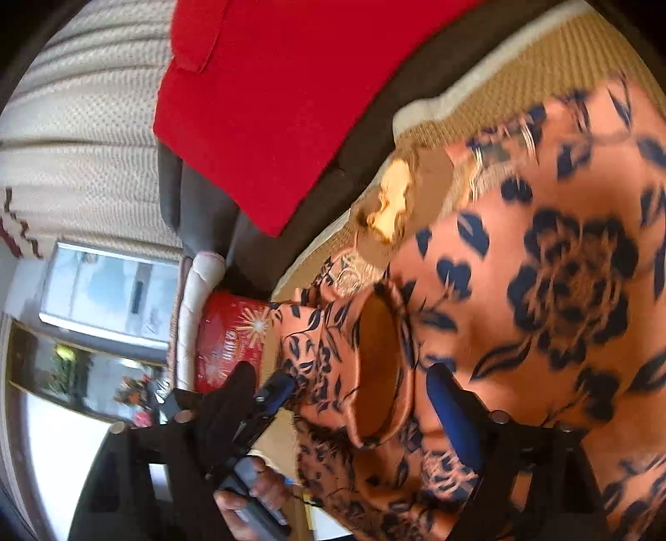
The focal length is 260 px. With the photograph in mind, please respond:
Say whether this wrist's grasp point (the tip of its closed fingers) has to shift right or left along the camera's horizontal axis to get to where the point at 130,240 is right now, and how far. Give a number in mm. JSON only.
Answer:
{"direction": "left", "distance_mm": 1016}

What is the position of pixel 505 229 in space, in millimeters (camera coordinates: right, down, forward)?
(99, -35, 124)

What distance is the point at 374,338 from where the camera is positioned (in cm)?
19.2

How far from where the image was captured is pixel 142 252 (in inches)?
40.23

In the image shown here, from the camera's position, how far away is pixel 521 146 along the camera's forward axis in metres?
0.116

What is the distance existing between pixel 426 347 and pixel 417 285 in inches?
1.87

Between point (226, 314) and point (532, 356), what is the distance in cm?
72.0

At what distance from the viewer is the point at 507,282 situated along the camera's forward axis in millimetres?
121

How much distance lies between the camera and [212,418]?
0.234 feet

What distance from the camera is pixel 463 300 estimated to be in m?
0.149

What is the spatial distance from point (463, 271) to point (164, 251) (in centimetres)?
134.0

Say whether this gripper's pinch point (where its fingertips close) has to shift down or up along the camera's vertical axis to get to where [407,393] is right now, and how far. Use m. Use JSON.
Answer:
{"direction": "down", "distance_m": 0.043}

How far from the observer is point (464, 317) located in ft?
0.483

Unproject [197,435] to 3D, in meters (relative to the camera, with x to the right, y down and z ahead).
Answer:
(-0.045, 0.048, 0.065)

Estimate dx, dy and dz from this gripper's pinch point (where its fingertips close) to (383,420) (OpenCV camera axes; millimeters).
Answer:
(37, 69, 54)

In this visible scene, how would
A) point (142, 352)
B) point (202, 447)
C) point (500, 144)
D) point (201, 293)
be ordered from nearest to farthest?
point (202, 447) → point (500, 144) → point (201, 293) → point (142, 352)

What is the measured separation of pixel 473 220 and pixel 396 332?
0.103m

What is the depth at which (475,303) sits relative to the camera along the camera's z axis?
141 mm

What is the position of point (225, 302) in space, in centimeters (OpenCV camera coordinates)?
(-31.6, 4.0, 69.4)

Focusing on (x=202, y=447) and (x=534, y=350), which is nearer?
(x=202, y=447)

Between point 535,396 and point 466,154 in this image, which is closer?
point 535,396

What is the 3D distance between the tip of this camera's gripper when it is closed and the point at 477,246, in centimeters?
10.9

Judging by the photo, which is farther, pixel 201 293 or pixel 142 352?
pixel 142 352

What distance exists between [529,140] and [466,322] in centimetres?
13.1

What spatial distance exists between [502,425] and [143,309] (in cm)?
154.5

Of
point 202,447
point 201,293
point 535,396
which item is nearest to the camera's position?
point 202,447

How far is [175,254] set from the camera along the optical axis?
1117mm
